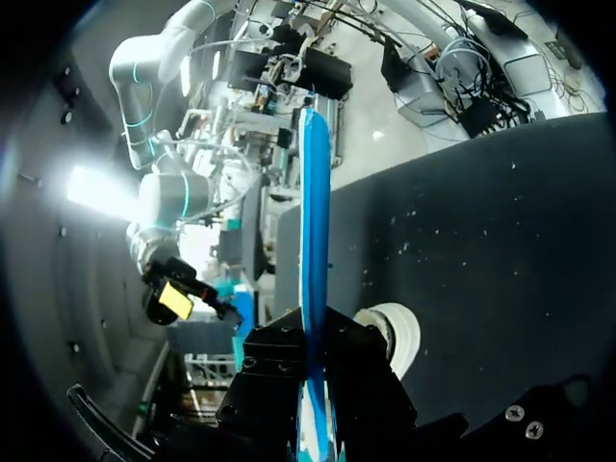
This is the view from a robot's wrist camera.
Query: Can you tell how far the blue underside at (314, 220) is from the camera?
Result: About 0.08 m
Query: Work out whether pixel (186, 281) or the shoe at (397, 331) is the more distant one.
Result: Pixel (186, 281)
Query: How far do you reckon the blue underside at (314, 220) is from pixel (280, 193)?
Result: About 1.31 m
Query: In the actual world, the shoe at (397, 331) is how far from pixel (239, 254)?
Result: About 2.16 m
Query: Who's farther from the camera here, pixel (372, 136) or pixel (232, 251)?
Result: Pixel (232, 251)
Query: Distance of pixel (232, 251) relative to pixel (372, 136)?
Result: About 1.80 m
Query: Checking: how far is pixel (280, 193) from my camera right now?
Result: About 1.34 m
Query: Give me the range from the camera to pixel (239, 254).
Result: About 2.13 m
